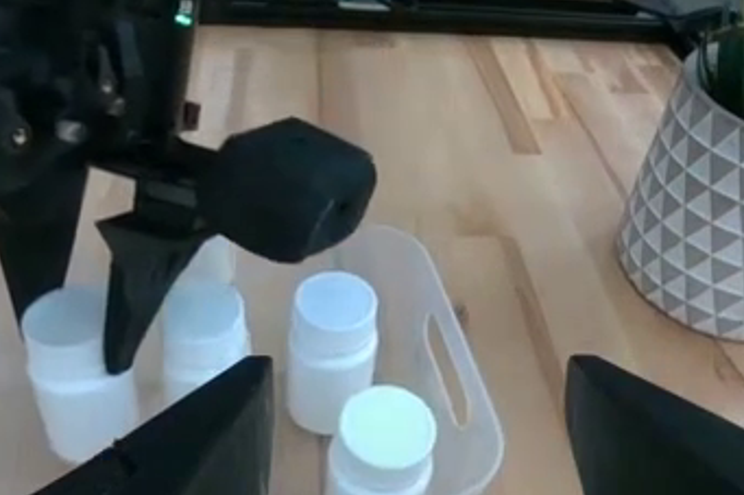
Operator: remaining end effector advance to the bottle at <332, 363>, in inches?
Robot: 7
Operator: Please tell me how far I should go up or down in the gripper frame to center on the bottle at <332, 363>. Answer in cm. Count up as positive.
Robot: -8
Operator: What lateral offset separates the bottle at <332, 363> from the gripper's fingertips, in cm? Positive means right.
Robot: -3
